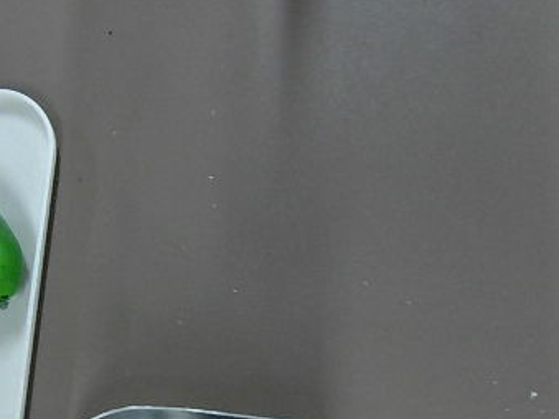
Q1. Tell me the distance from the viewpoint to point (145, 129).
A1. Roughly 0.43 m from the viewpoint.

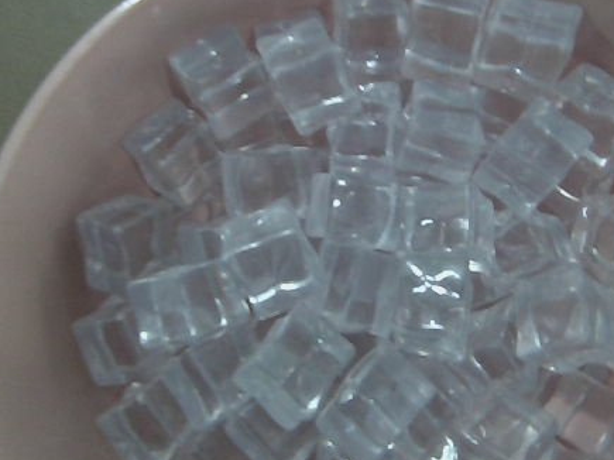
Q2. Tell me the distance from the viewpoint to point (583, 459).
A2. Roughly 0.19 m from the viewpoint.

